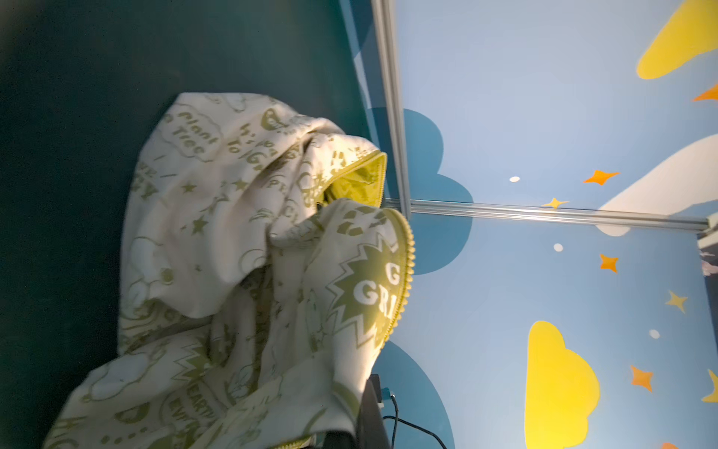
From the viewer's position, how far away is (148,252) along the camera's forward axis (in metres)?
0.150

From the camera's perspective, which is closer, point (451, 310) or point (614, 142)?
point (614, 142)

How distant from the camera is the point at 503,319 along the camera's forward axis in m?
0.762

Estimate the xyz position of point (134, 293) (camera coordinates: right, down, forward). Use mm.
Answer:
(-125, 24, 145)

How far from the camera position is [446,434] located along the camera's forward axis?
2.362 feet

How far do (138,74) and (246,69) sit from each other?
105mm

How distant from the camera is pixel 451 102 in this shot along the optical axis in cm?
54.4

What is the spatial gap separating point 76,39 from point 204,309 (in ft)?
0.503

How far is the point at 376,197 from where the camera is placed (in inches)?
15.65

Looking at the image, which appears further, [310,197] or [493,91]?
[493,91]

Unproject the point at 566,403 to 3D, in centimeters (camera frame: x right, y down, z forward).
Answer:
(57.6, 39.0, 67.4)

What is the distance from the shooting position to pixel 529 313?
0.750 m

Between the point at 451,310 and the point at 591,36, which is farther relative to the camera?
the point at 451,310

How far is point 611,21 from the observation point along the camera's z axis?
1.218 feet

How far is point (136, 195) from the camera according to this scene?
0.158 m

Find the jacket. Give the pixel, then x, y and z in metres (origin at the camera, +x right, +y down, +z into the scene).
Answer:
(217, 217), at (-0.089, -0.018, 0.166)

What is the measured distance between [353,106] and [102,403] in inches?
20.98

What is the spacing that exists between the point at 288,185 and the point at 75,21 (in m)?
0.137
